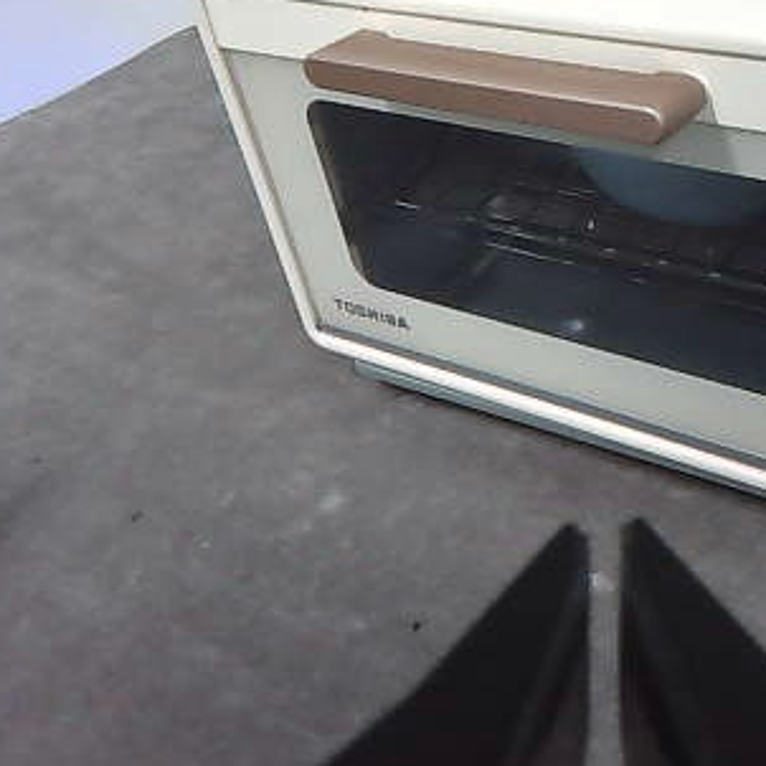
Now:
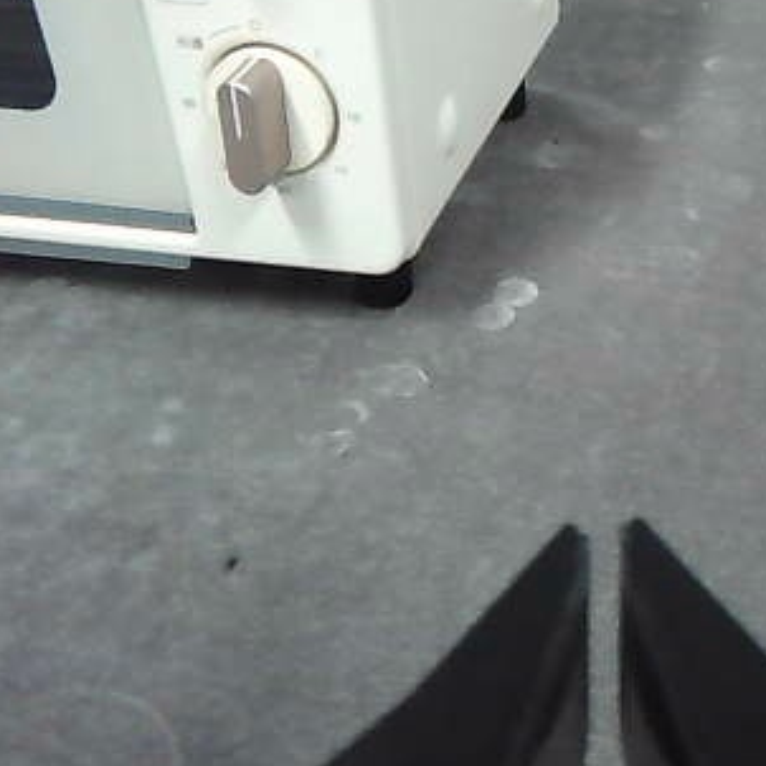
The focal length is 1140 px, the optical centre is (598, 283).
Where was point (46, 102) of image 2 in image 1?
out of view
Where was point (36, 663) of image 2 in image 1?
out of view
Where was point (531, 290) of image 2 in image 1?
out of view
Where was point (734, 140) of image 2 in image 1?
out of view
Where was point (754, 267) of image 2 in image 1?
out of view
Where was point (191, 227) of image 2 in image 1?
out of view
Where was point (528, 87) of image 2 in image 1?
out of view
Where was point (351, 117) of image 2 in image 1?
out of view
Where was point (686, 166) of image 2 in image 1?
out of view
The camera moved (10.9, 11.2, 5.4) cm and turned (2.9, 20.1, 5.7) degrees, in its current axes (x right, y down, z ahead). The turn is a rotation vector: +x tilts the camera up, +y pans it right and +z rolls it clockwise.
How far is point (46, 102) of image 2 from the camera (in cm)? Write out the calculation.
In image 1: out of view, so can't triangulate
Depth ≈ 32.9 cm
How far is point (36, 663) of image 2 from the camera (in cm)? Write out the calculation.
In image 1: out of view, so can't triangulate
Depth ≈ 25.3 cm
